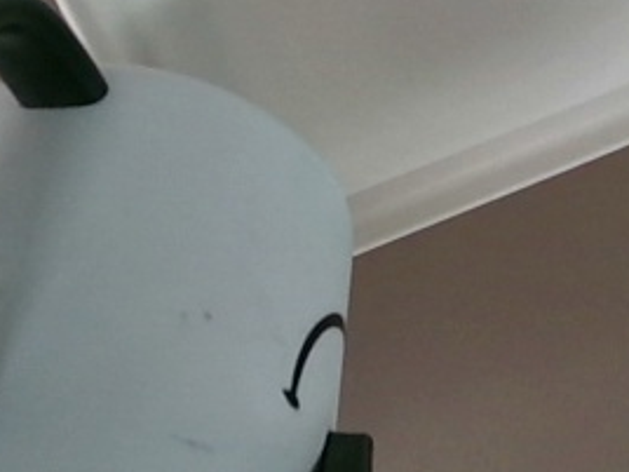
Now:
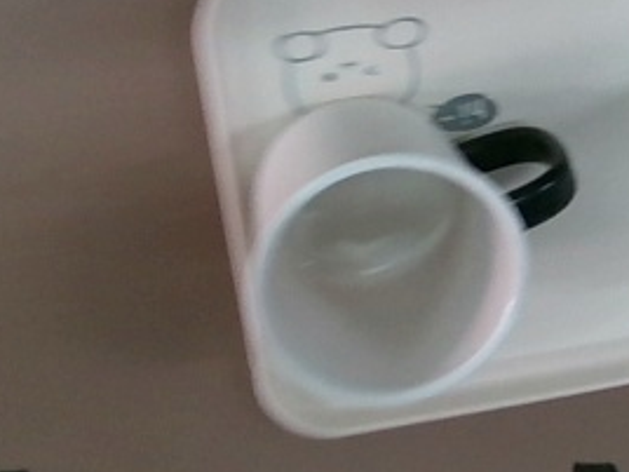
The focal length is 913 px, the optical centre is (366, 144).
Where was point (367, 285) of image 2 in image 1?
[282, 83]
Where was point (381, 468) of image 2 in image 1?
[364, 306]
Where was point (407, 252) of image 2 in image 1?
[325, 30]
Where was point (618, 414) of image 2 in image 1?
out of view
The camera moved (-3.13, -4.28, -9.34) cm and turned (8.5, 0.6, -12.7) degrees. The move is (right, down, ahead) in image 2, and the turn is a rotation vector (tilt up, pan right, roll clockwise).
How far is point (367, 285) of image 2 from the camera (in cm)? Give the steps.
In image 1: (282, 83)
Lens distortion: small
Without the rotation = (282, 83) rotated by (-8.5, -0.6, 12.7) degrees = (273, 200)
Parallax in x = 273 - 367 = -94 px
Pixels from centre = 273 - 366 = -93 px
Depth = (focal length · move right - pixels from centre · move ahead) / parallax = (913 · (-3.13) - (-93) · (-9.34)) / (-94) = (-2857.69 - 868.62) / (-94) = -3726.31 / (-94) = 39.6 cm
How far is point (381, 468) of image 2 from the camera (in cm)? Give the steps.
In image 1: (364, 306)
Lens distortion: small
Without the rotation = (364, 306) rotated by (-8.5, -0.6, 12.7) degrees = (302, 444)
Parallax in x = 302 - 381 = -79 px
Pixels from centre = 302 - 366 = -64 px
Depth = (focal length · move right - pixels from centre · move ahead) / parallax = (913 · (-3.13) - (-64) · (-9.34)) / (-79) = (-2857.69 - 597.76) / (-79) = -3455.45 / (-79) = 43.7 cm
